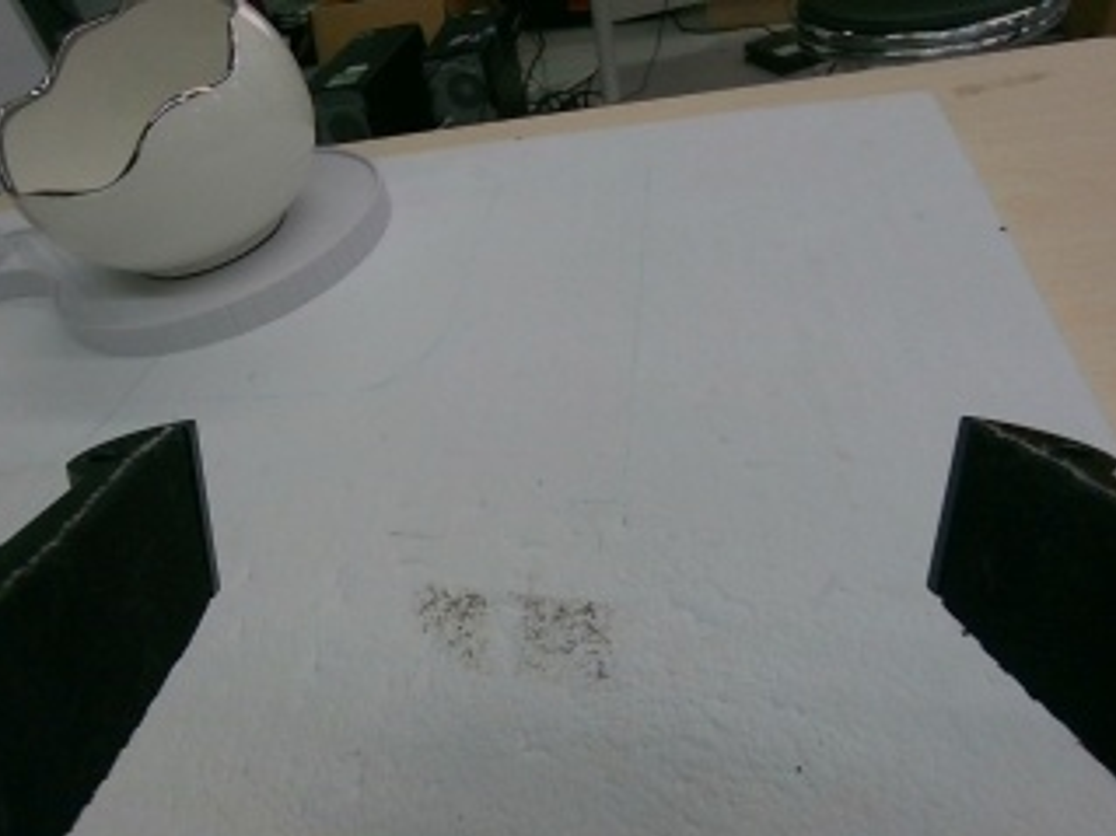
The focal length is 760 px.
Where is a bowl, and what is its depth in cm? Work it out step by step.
Location: (152, 145)
Edge pixels: (26, 212), (295, 69)
Size in the image = √((295 - 26)² + (212 - 69)²) = 305 px
Physical size ≈ 12.2 cm
Depth = focal length · physical size / size in the image = 760 · 12.2 / 305 = 30.4 cm
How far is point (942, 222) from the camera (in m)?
0.270
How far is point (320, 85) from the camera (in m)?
1.584
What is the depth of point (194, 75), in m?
0.355
